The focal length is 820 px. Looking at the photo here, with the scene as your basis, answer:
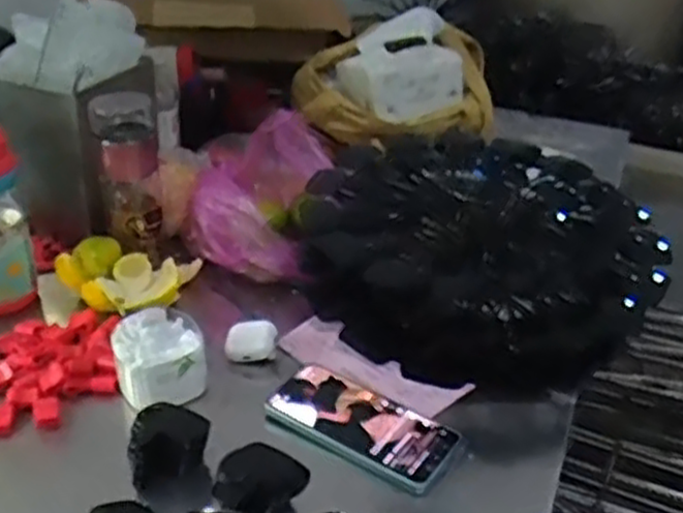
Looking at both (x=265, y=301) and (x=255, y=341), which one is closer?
(x=255, y=341)

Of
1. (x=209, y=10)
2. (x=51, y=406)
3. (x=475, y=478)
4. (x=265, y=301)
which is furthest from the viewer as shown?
(x=209, y=10)

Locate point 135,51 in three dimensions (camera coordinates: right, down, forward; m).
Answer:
(-0.241, -0.240, 0.951)

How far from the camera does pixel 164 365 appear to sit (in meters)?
0.698

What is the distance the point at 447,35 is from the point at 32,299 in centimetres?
64.5

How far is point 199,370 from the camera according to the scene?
721 mm

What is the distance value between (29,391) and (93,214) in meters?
0.243

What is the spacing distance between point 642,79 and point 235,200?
1095 millimetres

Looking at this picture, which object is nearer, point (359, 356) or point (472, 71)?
point (359, 356)

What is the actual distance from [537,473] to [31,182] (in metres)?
0.639

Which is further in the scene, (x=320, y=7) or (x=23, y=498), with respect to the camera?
(x=320, y=7)

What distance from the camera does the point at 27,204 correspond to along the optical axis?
0.955m

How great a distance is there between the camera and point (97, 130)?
0.833 meters

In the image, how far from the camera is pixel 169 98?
103.8cm

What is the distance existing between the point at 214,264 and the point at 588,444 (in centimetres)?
72.6

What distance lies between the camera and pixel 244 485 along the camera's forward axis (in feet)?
1.993

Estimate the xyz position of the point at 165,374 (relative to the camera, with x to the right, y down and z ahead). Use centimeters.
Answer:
(-15.2, 10.2, 70.1)

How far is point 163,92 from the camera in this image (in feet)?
3.356

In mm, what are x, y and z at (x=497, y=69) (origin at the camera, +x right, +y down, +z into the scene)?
(336, -402, 1762)

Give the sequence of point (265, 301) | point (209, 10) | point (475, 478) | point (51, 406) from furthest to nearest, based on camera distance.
point (209, 10) → point (265, 301) → point (475, 478) → point (51, 406)

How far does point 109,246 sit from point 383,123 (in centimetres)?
40.1

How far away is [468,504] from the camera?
800 mm

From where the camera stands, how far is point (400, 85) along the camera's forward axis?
107.8 cm
